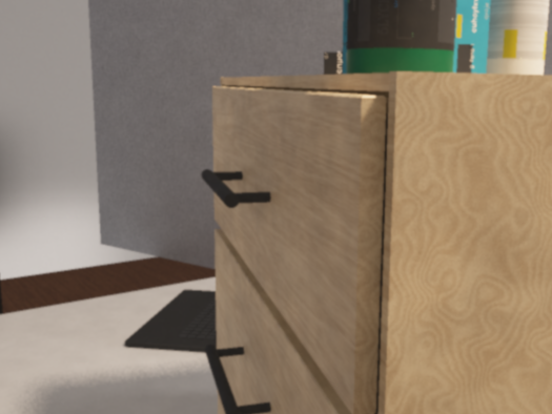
From where the camera stands, is the bottle at <518, 0> or pixel <198, 310> closer?
the bottle at <518, 0>
From where the camera stands, is pixel <482, 387> or pixel <150, 310> closer?
pixel <482, 387>
From where the camera stands, is pixel <172, 332> or pixel <424, 157> closer?
pixel <424, 157>
Work out how far pixel <503, 273> is from the camera's viewpoint.
12.4 inches
